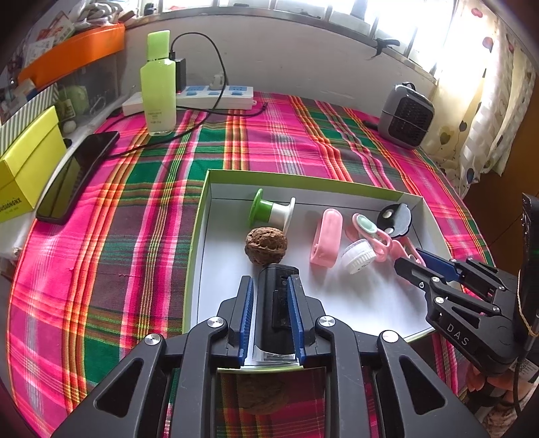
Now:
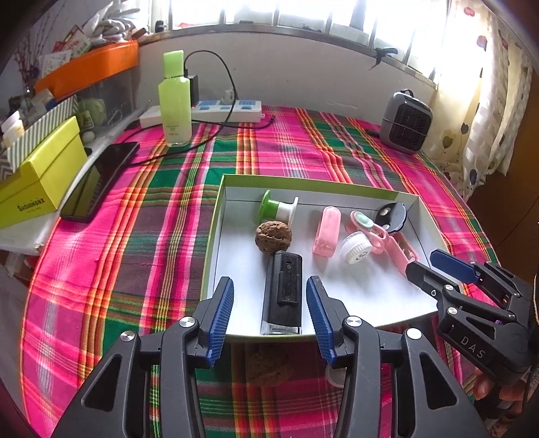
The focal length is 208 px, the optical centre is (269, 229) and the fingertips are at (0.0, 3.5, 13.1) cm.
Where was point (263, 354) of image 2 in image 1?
[255, 384]
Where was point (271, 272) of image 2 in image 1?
[263, 289]
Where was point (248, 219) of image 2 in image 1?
[237, 221]
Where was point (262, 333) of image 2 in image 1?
[255, 361]
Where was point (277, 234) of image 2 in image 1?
[271, 243]
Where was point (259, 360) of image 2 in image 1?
[252, 391]
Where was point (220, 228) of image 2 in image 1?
[205, 233]
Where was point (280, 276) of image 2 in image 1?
[275, 295]
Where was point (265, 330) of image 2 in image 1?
[258, 358]
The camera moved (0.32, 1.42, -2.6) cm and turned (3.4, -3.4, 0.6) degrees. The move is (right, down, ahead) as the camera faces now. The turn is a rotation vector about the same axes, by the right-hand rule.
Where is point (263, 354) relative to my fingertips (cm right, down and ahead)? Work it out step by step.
Match in image 1: (255, 384)
Lens distortion: too large to triangulate
Estimated depth: about 11.5 cm
Right of the camera: about -0.4 cm
Down from the camera: about 8.0 cm
From the fingertips = (right, down, depth) - fingertips = (-0.4, 8.0, 11.5) - (0.0, 3.5, 13.1) = (-0.4, 4.5, -1.6) cm
If I closed now, would that point be between the fingertips? no
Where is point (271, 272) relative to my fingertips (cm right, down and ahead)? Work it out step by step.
Match in image 1: (263, 289)
Lens distortion: small
With the camera's turn undone = (263, 289) rotated by (-3.4, 3.4, -0.6) degrees = (276, 303)
Disparity in y = 303 - 272 = 31 px
Pixels from centre = 303 - 229 = 74 px
Depth = (focal length * move down - pixels from centre * move ahead) / disparity = (208 * 1.42 - 74 * (-2.6)) / 31 = (295.36 - (-192.4)) / 31 = 487.76 / 31 = 15.7 cm
Right of the camera = (x - centre x) * depth / focal length = (271 - 269) * 15.7 / 208 = 0.2 cm
Down from the camera = (y - centre y) * depth / focal length = (272 - 229) * 15.7 / 208 = 3.2 cm
From the fingertips = (right, down, depth) - fingertips = (0.2, 3.2, 15.7) - (0.0, 3.5, 13.1) = (0.2, -0.3, 2.6) cm
If I closed now, would that point be between the fingertips? no
